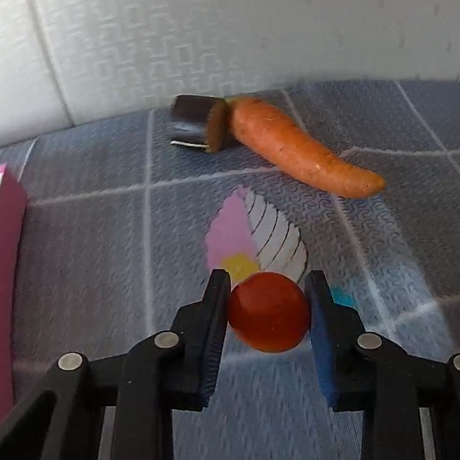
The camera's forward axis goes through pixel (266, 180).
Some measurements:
Along the camera axes (x forward, y left, z up), how far is the orange carrot from the camera in each direction? Give signed values in millimetres. (178, 2, 38)
